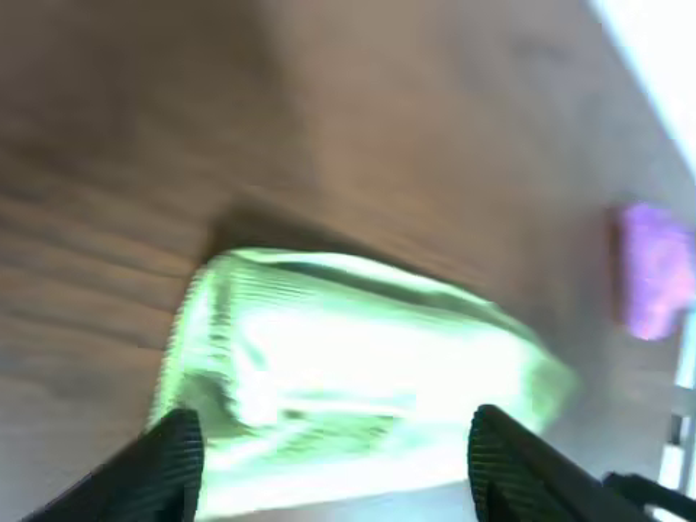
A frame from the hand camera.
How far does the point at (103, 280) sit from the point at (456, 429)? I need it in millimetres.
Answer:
228 millimetres
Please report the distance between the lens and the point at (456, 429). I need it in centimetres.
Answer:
29.7 centimetres
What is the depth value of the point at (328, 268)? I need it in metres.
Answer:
0.218 metres
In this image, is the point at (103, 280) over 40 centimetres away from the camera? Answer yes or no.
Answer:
no
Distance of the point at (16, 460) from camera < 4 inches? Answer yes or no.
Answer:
no
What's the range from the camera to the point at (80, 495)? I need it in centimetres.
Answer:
6.1 centimetres
